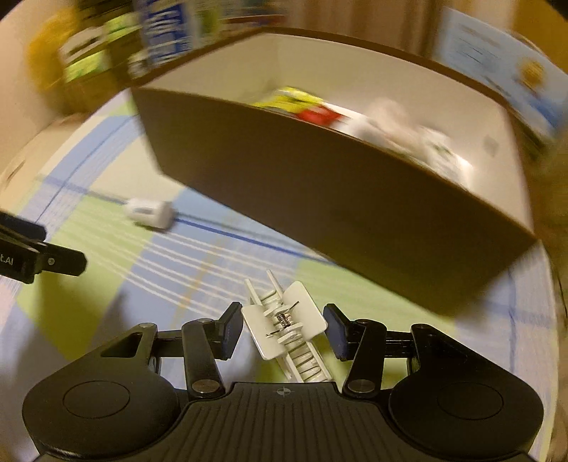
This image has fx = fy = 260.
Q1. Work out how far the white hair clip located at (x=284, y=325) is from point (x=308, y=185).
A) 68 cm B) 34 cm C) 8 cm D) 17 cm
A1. C

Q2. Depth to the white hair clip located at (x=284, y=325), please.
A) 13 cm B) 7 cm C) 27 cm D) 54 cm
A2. A

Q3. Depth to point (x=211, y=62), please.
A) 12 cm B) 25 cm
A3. B

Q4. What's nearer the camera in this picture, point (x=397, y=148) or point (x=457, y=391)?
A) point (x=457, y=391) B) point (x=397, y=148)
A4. A

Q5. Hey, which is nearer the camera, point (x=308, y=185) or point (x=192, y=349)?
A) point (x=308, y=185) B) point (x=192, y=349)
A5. B

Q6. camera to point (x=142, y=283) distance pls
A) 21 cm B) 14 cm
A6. A

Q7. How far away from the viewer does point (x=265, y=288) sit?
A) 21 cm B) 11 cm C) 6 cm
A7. A

